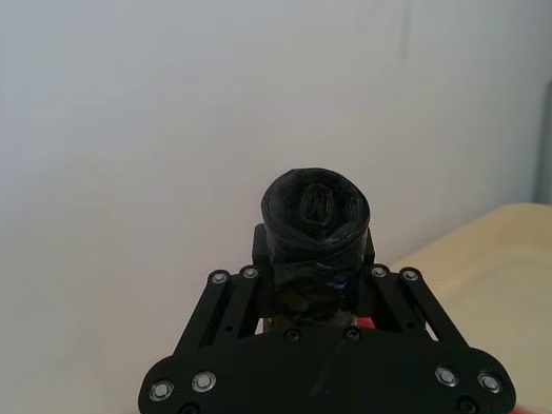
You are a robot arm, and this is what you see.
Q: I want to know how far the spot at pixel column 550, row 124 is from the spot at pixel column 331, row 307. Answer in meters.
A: Roughly 0.794 m.
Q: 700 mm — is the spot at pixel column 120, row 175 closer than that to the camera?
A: Yes.
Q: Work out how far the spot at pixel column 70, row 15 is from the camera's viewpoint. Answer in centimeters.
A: Roughly 29.9 cm.
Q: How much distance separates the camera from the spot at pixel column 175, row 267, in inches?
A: Roughly 16.1 in.
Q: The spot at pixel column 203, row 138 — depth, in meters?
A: Roughly 0.395 m.
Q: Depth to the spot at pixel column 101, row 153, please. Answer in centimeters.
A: Roughly 34.3 cm.
